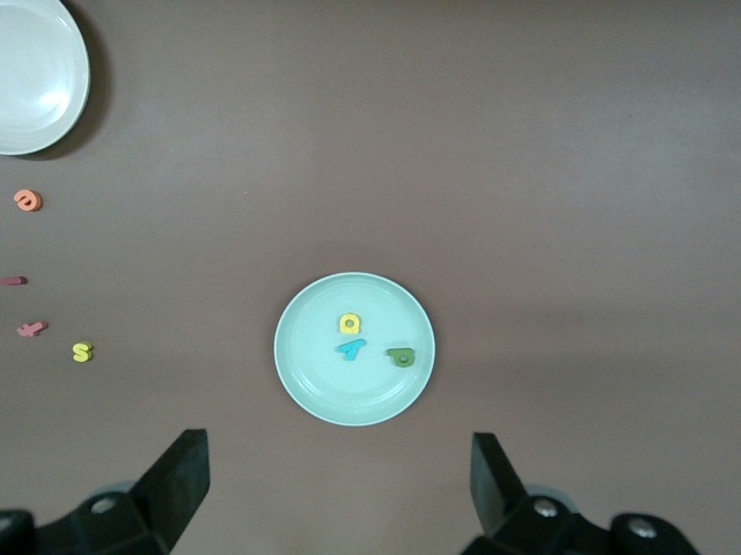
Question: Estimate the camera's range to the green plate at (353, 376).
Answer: 58 centimetres

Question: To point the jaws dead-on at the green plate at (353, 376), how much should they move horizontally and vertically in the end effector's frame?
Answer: 1 centimetre to the left, 11 centimetres down

